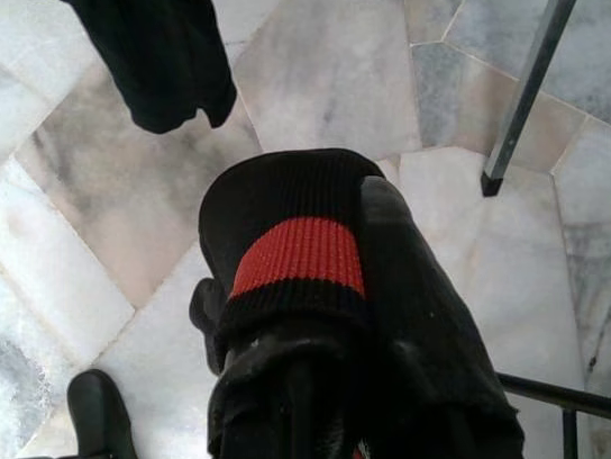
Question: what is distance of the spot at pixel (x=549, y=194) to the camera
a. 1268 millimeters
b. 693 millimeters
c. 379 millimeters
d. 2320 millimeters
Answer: b

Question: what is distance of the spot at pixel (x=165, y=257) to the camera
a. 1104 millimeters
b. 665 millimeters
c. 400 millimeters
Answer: b

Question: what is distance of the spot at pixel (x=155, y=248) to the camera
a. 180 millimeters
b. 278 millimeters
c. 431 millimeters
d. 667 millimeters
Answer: d

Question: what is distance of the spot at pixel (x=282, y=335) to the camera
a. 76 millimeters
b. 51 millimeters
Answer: a

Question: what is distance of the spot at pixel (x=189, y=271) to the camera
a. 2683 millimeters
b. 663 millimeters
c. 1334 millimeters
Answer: b

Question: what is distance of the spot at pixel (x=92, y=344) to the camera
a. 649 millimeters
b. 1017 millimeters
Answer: a

